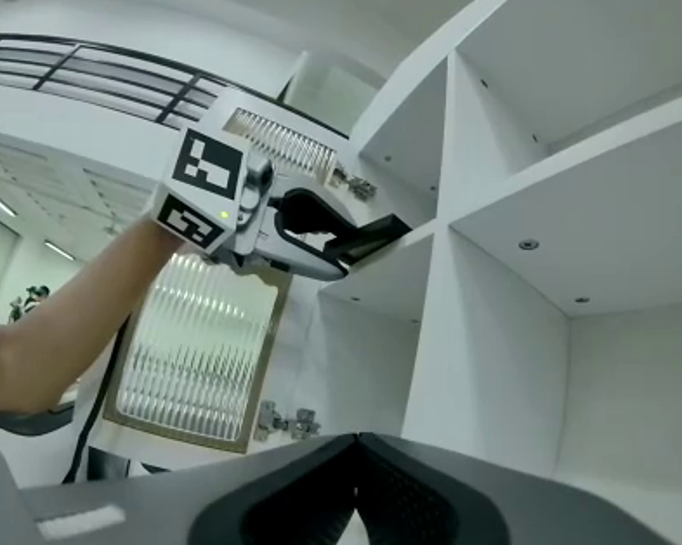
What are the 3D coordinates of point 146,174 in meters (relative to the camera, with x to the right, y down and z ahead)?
(-1.524, -0.804, 1.808)

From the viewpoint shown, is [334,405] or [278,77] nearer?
[334,405]

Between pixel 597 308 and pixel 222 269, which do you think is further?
pixel 222 269

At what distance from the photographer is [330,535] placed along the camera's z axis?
0.070 m

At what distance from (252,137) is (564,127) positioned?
56.5cm

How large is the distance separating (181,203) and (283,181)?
116mm

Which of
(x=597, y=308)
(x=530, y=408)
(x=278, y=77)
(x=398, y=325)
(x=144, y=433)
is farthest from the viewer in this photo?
(x=278, y=77)

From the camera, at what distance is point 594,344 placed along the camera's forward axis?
0.222 m

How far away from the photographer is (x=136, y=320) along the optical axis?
1.097ft

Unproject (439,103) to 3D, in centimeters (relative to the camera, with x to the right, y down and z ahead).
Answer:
(16.7, -30.2, 41.1)

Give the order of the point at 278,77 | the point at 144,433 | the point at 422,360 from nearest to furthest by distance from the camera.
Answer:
1. the point at 422,360
2. the point at 144,433
3. the point at 278,77

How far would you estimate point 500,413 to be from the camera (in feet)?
0.540

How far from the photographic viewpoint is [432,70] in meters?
0.363

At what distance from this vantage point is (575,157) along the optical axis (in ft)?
0.348

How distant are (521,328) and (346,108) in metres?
3.600

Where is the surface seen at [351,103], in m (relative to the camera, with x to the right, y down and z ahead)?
(0.105, -2.165, 3.125)

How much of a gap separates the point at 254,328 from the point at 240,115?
1.364 feet

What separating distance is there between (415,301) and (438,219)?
0.619 feet

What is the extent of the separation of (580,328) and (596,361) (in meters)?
0.046

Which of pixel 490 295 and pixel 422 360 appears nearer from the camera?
pixel 422 360

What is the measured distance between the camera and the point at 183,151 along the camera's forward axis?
0.603 ft

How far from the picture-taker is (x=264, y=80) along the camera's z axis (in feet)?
9.026

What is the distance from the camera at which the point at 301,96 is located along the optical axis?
301.6 cm
